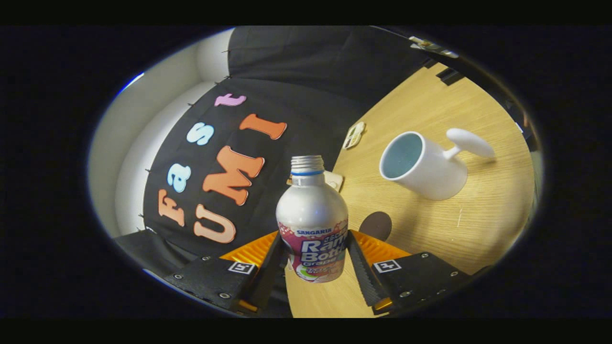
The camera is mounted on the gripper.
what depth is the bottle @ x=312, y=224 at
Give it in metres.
about 0.10 metres
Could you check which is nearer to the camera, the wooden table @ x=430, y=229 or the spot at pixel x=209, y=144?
the wooden table @ x=430, y=229
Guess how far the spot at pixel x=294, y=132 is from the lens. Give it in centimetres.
about 82 centimetres
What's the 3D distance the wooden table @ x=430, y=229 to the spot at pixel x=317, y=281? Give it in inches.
about 6 inches
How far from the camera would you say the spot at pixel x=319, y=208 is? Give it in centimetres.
about 11 centimetres
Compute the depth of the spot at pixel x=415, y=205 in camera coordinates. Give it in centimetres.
about 18 centimetres
